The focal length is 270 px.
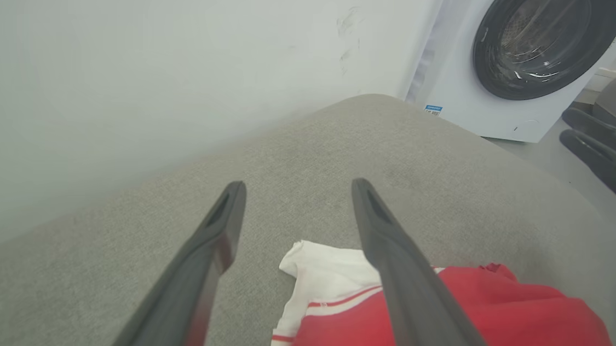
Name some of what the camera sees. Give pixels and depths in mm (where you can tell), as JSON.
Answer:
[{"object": "white sleeve", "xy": [324, 275], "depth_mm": 262}, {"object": "garment", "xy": [510, 329]}]

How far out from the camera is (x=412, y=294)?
62 millimetres

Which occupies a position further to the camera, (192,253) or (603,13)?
(603,13)

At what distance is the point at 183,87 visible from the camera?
0.49 m

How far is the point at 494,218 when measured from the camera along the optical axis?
357 mm

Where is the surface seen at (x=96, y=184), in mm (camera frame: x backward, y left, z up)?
(-473, 375, -20)

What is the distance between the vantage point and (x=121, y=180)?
1.644 ft

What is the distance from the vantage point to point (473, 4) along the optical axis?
0.87 metres

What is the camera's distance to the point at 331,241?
0.974ft

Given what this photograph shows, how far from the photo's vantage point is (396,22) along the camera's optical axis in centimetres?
84.8

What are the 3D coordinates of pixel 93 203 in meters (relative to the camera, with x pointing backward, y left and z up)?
(-0.327, 0.263, -0.038)

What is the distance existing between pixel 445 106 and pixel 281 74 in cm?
84.1

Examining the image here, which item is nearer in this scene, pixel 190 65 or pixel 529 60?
pixel 190 65

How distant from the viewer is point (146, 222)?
0.30 m

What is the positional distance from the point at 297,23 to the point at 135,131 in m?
0.40

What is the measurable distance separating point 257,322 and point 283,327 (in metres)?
0.02

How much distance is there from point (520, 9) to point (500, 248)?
43.46 inches

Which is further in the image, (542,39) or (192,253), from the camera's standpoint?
(542,39)
